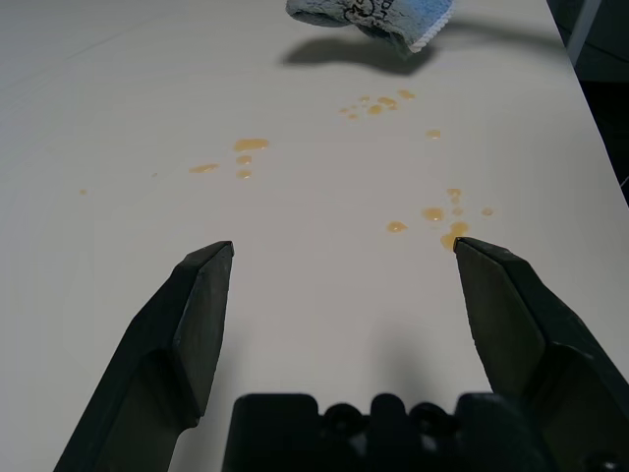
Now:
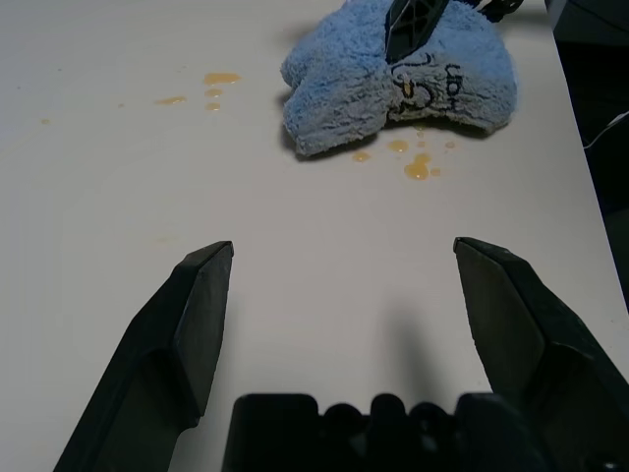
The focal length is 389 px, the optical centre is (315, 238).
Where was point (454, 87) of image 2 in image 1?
moved
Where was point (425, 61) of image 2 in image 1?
moved
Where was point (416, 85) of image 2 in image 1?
moved
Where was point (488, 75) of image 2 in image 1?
moved
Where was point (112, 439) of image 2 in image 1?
on the gripper
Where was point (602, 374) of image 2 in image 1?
on the gripper
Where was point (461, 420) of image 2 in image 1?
on the gripper
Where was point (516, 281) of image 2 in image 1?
on the gripper
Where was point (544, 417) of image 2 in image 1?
on the gripper
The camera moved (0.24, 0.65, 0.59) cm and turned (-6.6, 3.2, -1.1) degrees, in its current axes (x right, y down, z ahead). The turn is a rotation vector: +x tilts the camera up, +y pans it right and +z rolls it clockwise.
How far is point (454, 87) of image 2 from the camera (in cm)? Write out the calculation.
In image 1: it moved, so can't triangulate
Estimated depth ≈ 24.7 cm
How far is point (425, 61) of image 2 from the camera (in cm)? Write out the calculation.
In image 1: it moved, so can't triangulate
Estimated depth ≈ 24.5 cm
